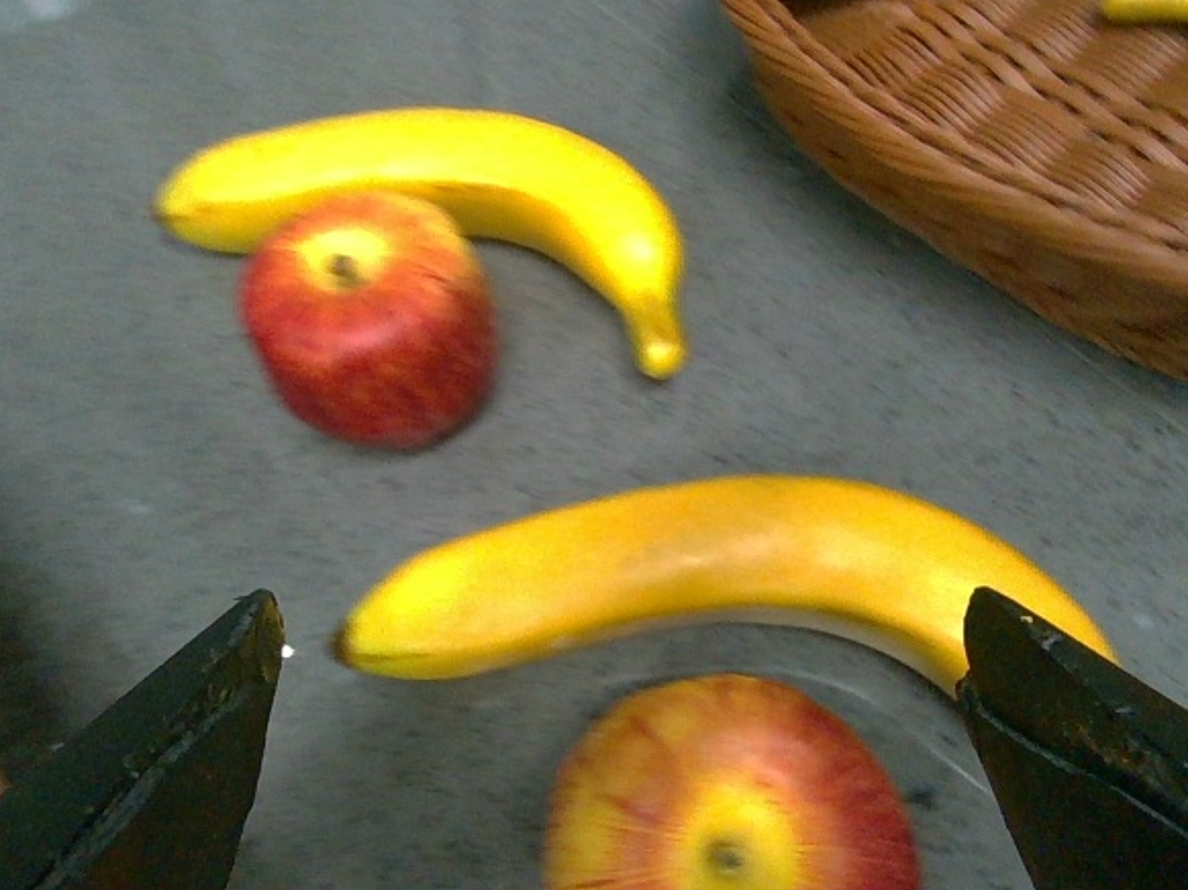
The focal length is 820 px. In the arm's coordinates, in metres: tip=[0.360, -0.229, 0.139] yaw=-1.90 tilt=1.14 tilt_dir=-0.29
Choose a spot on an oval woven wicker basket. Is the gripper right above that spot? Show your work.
Oval woven wicker basket: pixel (1013, 125)
Spot straight below the gripper: (600, 736)
Gap right in the image ≈ 0.161 m
Gap up in the image ≈ 0.227 m
Image right, in the arm's axes = (cos(yaw), sin(yaw)) = (cos(-1.90), sin(-1.90)) = (-0.323, -0.946)
Image up, in the arm's axes = (-sin(yaw), cos(yaw)) = (0.946, -0.323)
Move = gap right × image right + gap up × image up = 0.161 × (-0.323, -0.946) + 0.227 × (0.946, -0.323) = (0.163, -0.226) m
Target = tip + move = (0.360, -0.229) + (0.163, -0.226) = (0.523, -0.455) m
Length of the move = √(0.163² + (-0.226)²) = 0.279 m
Lined up (within 0.02 m)? 0.279 ≥ 0.02, so no
